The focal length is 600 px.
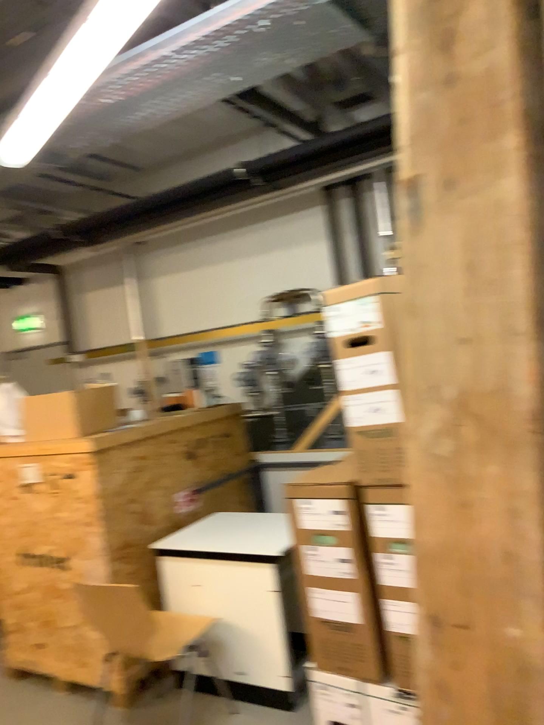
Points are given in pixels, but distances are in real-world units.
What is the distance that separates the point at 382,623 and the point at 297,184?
2861 millimetres

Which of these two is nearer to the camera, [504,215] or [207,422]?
[504,215]

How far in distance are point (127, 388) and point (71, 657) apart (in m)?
1.44

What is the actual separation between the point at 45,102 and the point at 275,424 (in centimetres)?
235

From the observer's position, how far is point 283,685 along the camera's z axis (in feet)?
8.25

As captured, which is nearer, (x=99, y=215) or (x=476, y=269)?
(x=476, y=269)

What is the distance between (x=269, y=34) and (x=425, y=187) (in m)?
1.47

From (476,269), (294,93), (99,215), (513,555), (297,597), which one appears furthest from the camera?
(99,215)

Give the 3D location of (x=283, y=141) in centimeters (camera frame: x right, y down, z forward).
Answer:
(8, -129, 363)

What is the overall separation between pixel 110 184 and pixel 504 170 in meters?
3.93

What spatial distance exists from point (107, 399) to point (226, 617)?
1.35 metres

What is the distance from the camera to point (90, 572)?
10.6 ft

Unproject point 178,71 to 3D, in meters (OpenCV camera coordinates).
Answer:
(-0.37, -1.15, 2.44)

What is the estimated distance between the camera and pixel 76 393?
3.38m

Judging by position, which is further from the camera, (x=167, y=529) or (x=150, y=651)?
(x=167, y=529)

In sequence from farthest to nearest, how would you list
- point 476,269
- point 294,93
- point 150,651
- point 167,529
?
point 167,529 > point 294,93 > point 150,651 > point 476,269

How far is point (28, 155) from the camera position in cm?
296

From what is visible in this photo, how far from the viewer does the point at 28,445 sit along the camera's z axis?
3.16m

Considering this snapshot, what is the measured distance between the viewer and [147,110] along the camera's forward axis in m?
2.82

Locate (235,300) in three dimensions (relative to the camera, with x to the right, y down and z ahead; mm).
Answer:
(-290, -444, 4914)

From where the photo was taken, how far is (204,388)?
4512 mm

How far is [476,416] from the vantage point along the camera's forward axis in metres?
1.04

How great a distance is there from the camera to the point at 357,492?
190cm
